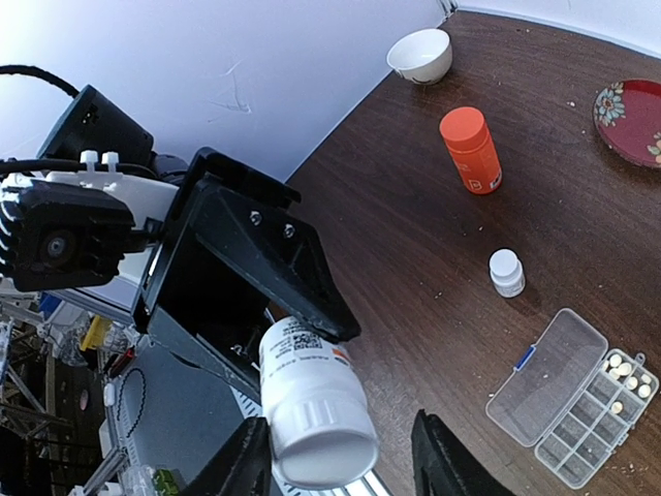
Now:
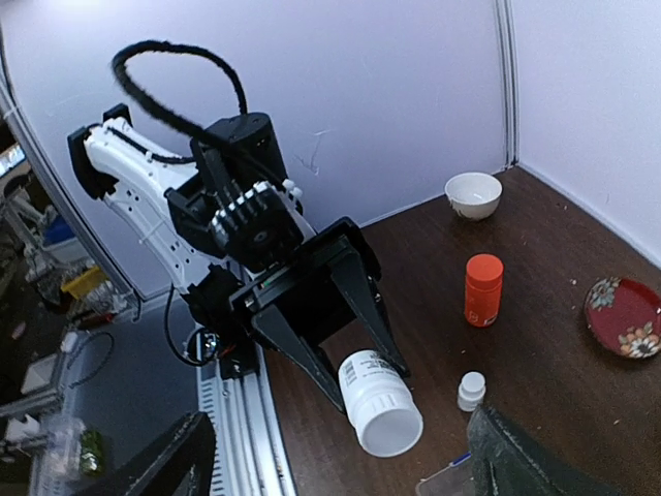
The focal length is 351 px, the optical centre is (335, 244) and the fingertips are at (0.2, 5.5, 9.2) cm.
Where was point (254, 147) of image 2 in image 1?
[81, 126]
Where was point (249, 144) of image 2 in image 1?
[72, 126]
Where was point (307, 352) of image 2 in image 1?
[210, 353]
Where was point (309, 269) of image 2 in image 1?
[175, 241]
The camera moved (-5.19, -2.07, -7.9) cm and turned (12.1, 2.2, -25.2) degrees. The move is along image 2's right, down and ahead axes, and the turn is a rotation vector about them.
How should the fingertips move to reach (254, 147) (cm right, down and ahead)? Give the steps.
Match in image 1: (81, 126)
Lens distortion: too large to triangulate
Estimated depth ≈ 23.5 cm
Right of the camera ≈ -5.7 cm
Down from the camera ≈ -6.8 cm
Offset = (right, down, depth) − fingertips = (-5.7, -6.8, 23.5) − (0.2, 5.5, 9.2) = (-5.9, -12.3, 14.3) cm
If I closed now, would that point be between the fingertips? no
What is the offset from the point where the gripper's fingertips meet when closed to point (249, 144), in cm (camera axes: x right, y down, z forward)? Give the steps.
Match in image 1: (72, 126)
Lens distortion: too large to triangulate
Estimated depth ≈ 23.2 cm
Right of the camera ≈ -6.0 cm
Down from the camera ≈ -7.0 cm
Offset = (right, down, depth) − fingertips = (-6.0, -7.0, 23.2) − (0.2, 5.5, 9.2) = (-6.2, -12.5, 14.0) cm
If I closed now, would that point be between the fingertips? no
